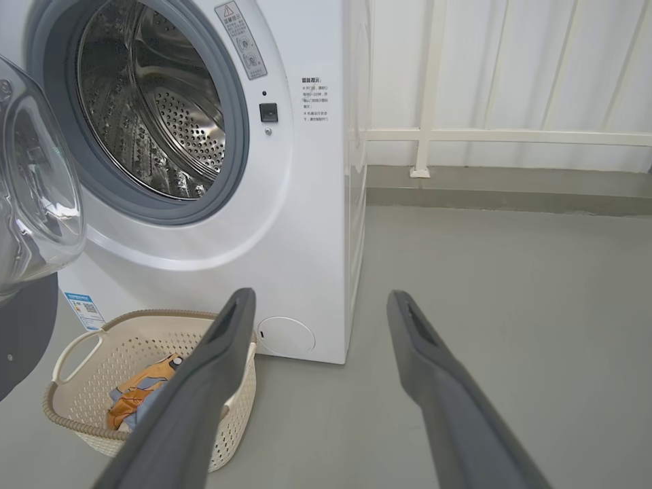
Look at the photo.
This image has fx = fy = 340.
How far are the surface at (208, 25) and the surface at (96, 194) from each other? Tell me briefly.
approx 317 mm

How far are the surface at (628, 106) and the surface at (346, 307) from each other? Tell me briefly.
approx 1186 mm

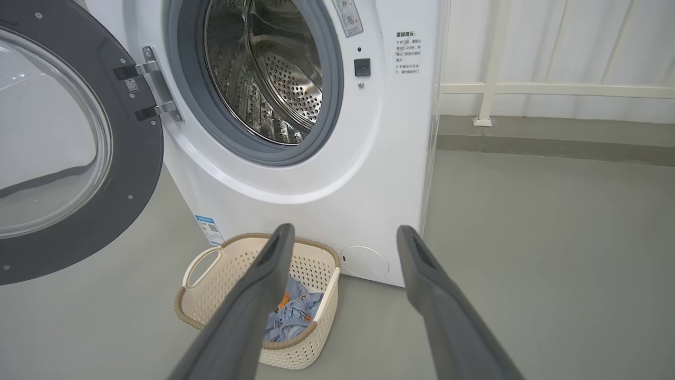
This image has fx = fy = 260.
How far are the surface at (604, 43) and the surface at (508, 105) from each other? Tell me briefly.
approx 354 mm

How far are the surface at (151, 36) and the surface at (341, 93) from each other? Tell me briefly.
approx 343 mm

